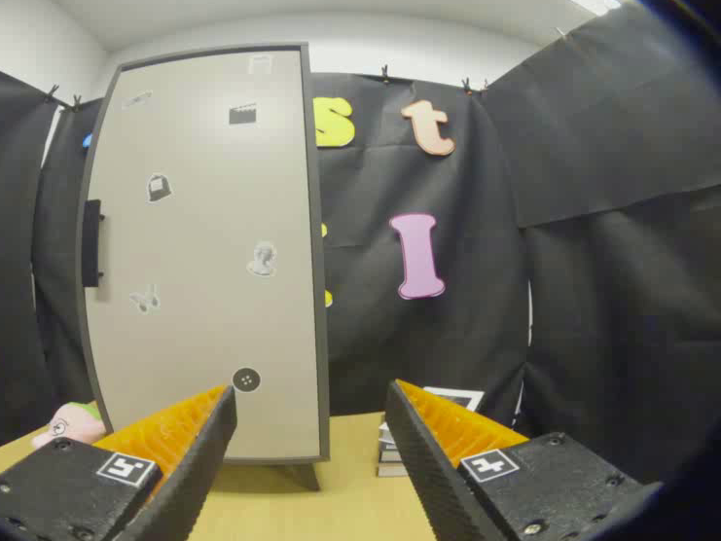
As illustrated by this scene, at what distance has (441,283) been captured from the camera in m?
1.12

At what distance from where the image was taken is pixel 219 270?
0.40m

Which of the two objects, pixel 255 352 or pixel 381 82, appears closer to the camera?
pixel 255 352

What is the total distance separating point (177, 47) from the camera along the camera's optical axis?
3.611 ft

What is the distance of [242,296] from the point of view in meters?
0.41

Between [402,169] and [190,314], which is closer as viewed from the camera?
[190,314]

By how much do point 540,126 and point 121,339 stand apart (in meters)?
1.24

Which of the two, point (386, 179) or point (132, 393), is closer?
point (132, 393)

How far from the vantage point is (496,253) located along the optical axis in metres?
1.01

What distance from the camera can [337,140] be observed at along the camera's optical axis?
106.5cm

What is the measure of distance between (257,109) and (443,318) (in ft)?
3.25

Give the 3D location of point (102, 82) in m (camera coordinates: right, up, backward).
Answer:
(-1.438, 1.301, -1.017)

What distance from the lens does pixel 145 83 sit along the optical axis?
37.9 cm

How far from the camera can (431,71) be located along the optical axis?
118.8cm

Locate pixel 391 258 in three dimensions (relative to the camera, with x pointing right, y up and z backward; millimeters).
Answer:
(113, 49, -1110)

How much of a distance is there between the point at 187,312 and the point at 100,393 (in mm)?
259

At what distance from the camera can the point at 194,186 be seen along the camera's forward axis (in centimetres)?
39.5

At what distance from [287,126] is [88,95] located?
1755mm

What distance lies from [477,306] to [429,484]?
3.522ft

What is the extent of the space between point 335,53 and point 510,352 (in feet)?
5.32

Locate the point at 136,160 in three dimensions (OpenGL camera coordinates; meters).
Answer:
(-0.349, 0.206, -0.374)
